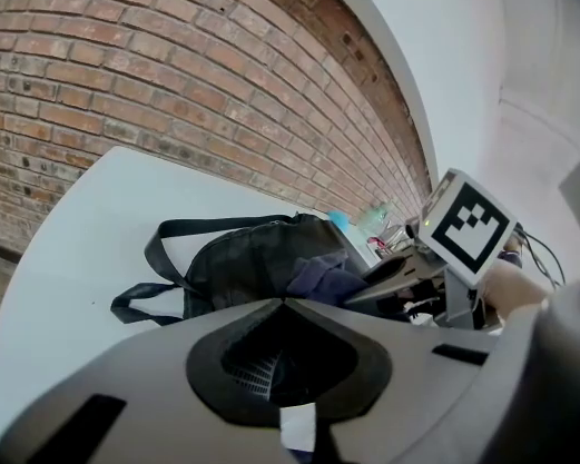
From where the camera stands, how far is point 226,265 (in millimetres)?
230

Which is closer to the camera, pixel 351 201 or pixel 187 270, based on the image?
pixel 187 270

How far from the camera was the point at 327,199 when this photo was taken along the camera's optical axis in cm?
83.1

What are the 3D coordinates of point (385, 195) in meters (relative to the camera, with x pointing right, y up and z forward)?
(0.665, 0.247, 1.070)

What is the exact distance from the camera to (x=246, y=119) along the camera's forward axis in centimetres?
42.6

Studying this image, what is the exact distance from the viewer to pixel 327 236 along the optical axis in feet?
1.042

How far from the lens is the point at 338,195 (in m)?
0.849

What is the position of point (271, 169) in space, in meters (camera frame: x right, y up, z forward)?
(-0.068, 0.226, 0.581)

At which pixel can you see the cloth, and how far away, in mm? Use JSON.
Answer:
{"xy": [321, 277], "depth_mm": 204}

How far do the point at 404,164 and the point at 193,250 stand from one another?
121.9 centimetres

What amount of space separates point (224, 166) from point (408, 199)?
1.483 meters

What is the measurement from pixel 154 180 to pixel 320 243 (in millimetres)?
389

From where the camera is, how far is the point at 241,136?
454 mm

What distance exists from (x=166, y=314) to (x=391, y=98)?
0.994 meters

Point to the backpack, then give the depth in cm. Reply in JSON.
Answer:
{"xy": [247, 262], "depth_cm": 25.0}

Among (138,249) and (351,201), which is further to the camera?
(351,201)

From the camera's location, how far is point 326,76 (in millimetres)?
416

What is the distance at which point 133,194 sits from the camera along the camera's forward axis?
0.246 m

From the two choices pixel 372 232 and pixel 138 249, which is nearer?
pixel 138 249
